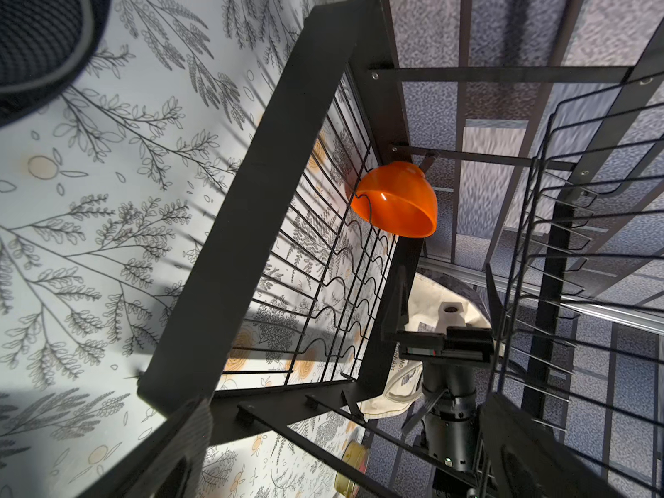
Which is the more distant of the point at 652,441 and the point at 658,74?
The point at 652,441
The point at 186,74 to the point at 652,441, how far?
1.053 m
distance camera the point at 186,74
0.161 m
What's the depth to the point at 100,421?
0.162 m
